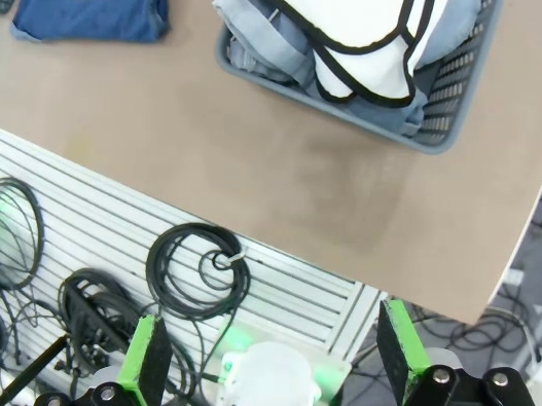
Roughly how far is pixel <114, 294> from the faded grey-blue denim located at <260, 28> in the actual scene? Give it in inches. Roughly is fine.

21 in.

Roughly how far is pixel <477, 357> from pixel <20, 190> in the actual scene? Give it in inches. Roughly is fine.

66 in.

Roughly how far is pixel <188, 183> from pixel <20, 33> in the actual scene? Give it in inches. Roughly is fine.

14 in.

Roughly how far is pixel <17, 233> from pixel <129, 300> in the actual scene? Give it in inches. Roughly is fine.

12 in.

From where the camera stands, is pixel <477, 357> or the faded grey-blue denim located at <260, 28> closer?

The faded grey-blue denim located at <260, 28>.

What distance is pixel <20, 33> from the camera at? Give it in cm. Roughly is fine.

43 cm.

